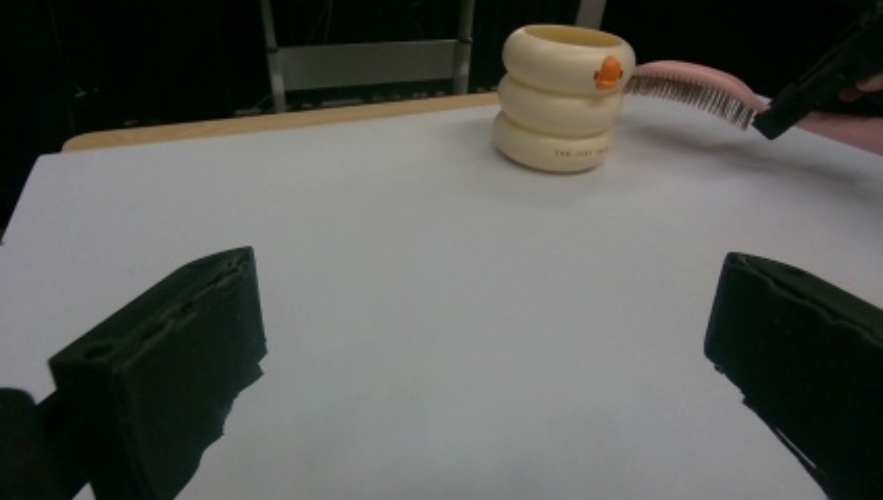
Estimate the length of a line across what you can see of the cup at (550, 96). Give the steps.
Actual span ≈ 9.9 cm
Opposite edges: (498, 86), (620, 110)
Span in pixels = √((620 − 498)² + (110 − 86)²) = 124 px
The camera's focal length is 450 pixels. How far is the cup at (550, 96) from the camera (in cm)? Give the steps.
Depth = focal length × actual span / span in pixels = 450 × 9.9 / 124 = 35.9 cm
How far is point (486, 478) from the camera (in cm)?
16.7
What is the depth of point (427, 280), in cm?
25.6
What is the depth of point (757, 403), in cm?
7.9
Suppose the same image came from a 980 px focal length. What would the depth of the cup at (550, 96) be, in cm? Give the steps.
Depth = focal length × actual span / span in pixels = 980 × 9.9 / 124 = 78.2 cm
